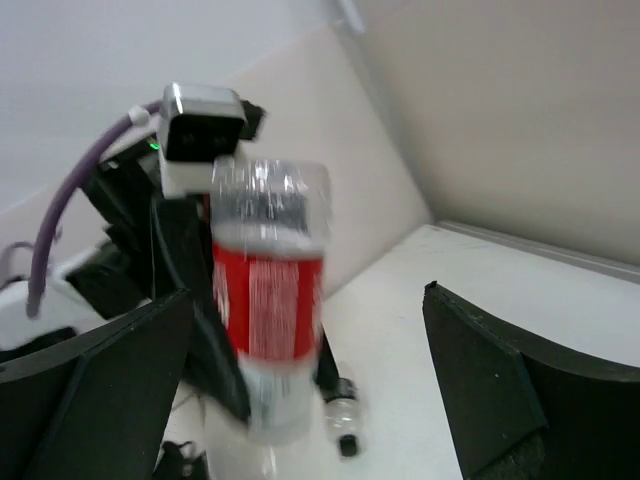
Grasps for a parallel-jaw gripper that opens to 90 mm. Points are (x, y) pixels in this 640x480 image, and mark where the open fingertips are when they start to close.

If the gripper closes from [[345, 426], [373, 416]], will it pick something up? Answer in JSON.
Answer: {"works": false, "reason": "misses"}

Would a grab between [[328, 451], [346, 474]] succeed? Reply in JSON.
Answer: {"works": false, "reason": "misses"}

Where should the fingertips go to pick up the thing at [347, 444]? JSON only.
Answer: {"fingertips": [[338, 452], [366, 443]]}

